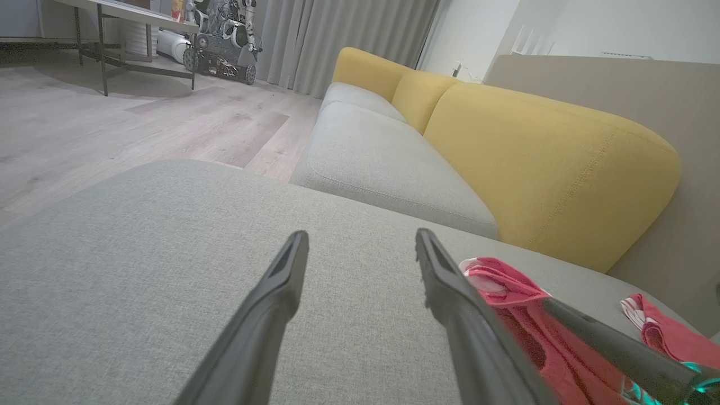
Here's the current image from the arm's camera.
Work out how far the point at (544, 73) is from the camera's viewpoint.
4.1 ft

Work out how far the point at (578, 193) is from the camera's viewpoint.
2.1 ft

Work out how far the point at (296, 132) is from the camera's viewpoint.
6.5 ft

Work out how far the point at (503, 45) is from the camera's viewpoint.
5.4 ft

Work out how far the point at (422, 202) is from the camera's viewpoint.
2.2 ft

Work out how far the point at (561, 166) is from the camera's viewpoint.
2.1 ft

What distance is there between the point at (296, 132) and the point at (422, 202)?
5.1 ft

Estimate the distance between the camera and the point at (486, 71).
5.7 ft

